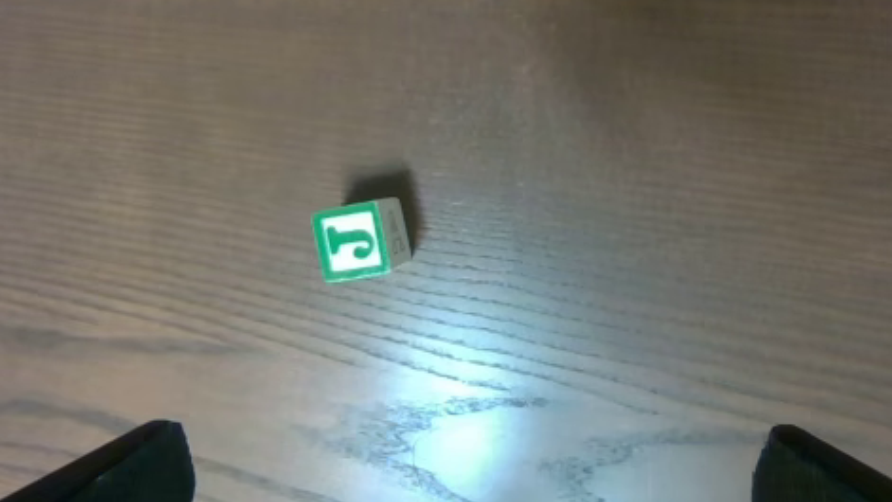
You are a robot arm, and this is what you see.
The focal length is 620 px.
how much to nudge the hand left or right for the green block left 1.6 inches
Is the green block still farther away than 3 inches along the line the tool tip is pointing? yes
